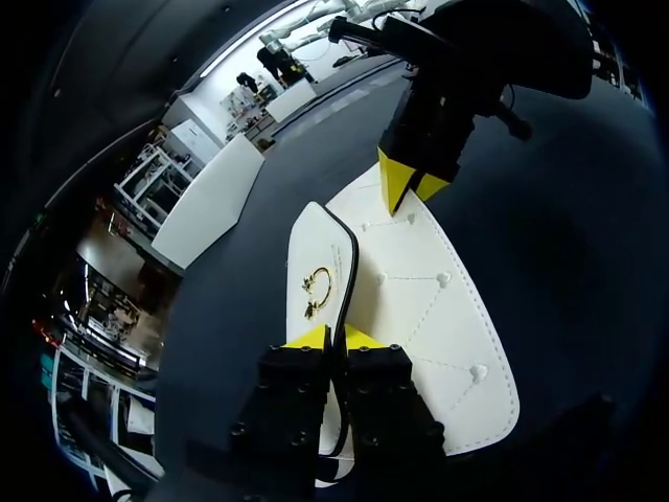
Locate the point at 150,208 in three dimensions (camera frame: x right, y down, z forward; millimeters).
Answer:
(-2705, -599, 2375)

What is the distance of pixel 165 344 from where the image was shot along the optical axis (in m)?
0.410

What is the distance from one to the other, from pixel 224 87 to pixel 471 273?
6.342 metres

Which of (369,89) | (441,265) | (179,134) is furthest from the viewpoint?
(179,134)

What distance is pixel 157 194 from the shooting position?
2689mm

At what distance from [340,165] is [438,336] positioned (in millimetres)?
344

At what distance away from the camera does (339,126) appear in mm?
523

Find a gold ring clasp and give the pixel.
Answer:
(318, 287)

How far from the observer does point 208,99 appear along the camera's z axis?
4094 mm

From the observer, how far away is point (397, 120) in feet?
0.376

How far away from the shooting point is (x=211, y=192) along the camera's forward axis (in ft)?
1.500

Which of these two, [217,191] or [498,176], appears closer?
[498,176]

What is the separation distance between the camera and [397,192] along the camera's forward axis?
0.453 feet

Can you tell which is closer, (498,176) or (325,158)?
(498,176)

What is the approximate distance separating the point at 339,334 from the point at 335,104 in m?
0.898

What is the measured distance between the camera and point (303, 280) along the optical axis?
16.1cm

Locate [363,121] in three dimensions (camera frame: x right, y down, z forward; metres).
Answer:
(0.067, -0.296, 0.450)

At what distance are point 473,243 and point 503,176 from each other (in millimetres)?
93

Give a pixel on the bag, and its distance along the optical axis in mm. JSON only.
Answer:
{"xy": [419, 302], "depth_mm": 101}
